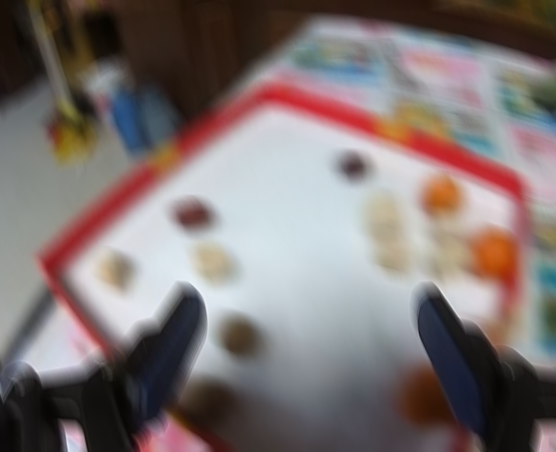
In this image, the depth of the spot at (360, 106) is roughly 34.2 cm.
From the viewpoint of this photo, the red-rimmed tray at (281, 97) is 30.9 cm away.
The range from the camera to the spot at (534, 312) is 17.2 cm.
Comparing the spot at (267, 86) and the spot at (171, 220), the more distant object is the spot at (267, 86).
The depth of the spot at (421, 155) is 26.2 cm.
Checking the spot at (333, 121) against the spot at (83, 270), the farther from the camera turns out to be the spot at (333, 121).
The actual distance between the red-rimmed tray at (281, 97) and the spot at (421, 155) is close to 14.1 cm.
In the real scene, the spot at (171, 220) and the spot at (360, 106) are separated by 23.2 cm, point to point.
